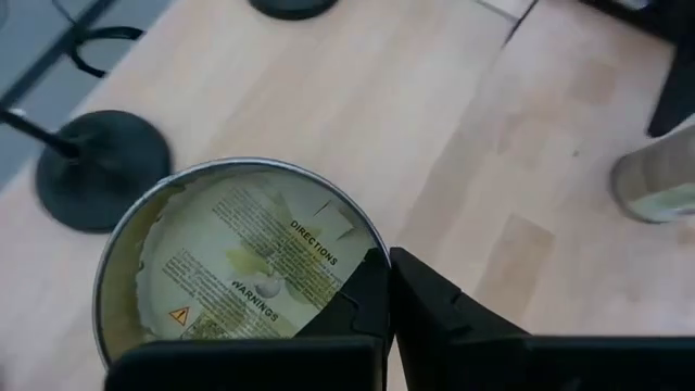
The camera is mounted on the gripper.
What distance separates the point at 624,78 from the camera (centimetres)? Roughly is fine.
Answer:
40 centimetres
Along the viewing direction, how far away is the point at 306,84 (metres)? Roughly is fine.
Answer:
0.21 metres
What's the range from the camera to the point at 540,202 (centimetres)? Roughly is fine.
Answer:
35 centimetres
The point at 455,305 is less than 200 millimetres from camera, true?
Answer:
Yes
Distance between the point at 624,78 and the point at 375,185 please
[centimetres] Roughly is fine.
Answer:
38 centimetres
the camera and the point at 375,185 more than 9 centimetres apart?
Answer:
Yes
